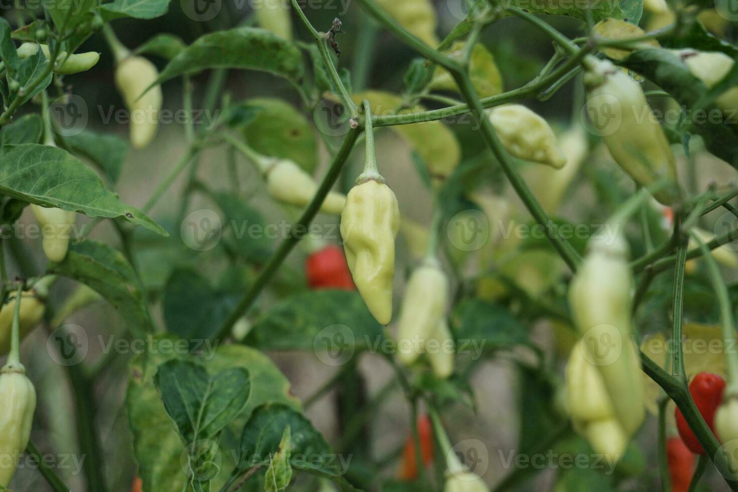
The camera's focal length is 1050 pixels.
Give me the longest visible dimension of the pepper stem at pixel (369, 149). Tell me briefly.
2.0 centimetres or so.
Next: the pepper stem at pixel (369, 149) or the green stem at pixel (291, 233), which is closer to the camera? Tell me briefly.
Closer: the pepper stem
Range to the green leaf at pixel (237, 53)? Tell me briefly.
32.3 centimetres, roughly.
